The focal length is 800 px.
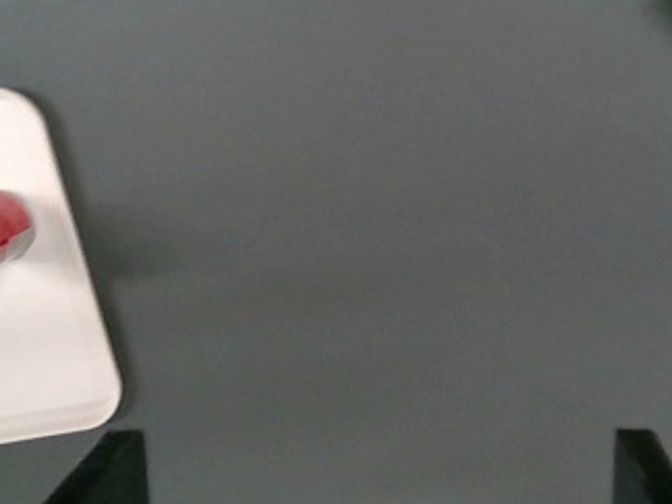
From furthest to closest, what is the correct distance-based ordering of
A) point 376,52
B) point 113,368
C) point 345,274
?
point 113,368, point 345,274, point 376,52

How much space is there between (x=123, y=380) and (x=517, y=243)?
0.321 metres

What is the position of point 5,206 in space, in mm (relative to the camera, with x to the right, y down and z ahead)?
(-237, -35, 602)

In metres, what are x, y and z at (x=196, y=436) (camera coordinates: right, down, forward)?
(-0.107, 0.142, 0.655)

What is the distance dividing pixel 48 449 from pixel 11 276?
14.4 centimetres

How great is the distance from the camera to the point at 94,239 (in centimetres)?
62.0

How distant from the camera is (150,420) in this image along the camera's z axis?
25.85 inches

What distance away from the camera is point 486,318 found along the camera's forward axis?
59.2 cm

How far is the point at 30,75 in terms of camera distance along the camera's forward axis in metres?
0.589

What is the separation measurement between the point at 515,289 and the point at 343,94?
0.621 ft

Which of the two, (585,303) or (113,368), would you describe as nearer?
(585,303)

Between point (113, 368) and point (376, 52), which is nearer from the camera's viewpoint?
point (376, 52)

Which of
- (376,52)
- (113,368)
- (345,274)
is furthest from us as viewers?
(113,368)

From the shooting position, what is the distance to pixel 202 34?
1.844 feet

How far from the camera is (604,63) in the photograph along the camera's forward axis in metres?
0.527

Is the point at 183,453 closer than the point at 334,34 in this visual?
No

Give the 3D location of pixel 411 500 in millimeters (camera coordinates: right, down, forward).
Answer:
(61, 194, 644)

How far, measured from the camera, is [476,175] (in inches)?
22.16

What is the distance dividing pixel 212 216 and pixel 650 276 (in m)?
0.323

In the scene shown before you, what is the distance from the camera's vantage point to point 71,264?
62.5 centimetres

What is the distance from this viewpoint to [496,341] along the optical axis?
1.957 feet

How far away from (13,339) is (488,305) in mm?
365

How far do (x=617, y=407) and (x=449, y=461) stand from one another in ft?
0.444
